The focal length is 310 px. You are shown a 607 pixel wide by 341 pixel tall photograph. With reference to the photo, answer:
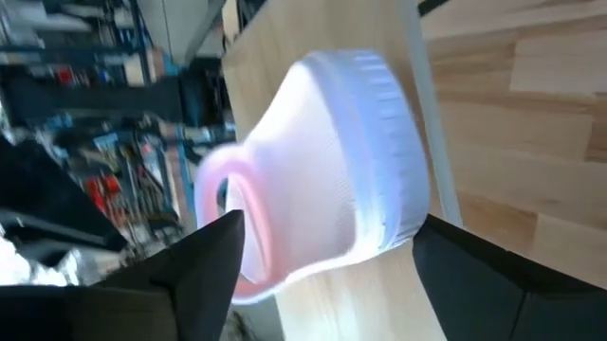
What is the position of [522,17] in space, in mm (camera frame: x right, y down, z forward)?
(150, -108, 211)

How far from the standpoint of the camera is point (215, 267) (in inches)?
3.04

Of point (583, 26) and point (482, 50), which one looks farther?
point (482, 50)

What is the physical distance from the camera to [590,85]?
0.621 ft

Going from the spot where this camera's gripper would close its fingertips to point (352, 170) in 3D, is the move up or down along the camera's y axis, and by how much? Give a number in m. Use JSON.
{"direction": "up", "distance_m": 0.020}

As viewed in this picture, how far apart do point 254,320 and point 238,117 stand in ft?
11.811

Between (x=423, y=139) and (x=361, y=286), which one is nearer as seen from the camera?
(x=423, y=139)

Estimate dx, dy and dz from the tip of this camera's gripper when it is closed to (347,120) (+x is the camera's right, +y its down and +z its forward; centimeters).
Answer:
(0.2, -3.5, -1.7)

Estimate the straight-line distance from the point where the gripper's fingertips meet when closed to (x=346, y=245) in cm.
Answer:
0.9

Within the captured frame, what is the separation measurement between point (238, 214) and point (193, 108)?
389mm

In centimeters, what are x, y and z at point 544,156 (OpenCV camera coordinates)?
(17.1, -1.1, 21.7)

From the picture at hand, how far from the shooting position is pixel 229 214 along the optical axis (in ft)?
0.328

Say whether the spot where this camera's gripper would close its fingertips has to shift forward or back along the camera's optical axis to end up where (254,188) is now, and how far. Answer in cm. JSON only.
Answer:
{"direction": "forward", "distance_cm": 3.3}

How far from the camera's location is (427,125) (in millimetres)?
121

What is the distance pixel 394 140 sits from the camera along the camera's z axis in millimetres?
94

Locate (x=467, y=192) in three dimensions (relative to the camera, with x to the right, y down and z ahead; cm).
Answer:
(14.2, 1.8, 27.0)

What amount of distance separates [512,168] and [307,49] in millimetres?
184

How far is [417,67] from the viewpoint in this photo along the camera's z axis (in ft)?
0.395

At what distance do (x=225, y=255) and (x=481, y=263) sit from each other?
0.064 meters

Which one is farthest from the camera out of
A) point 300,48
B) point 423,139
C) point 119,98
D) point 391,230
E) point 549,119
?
point 119,98

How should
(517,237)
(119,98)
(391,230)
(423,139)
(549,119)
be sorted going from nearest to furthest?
(391,230), (423,139), (549,119), (517,237), (119,98)

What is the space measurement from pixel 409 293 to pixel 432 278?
0.063 metres

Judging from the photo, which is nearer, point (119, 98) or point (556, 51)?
point (556, 51)

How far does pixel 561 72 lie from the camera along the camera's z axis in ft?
0.653

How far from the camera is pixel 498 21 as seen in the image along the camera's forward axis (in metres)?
0.223

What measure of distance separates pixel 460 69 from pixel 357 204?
0.216 metres

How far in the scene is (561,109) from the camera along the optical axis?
0.666 feet
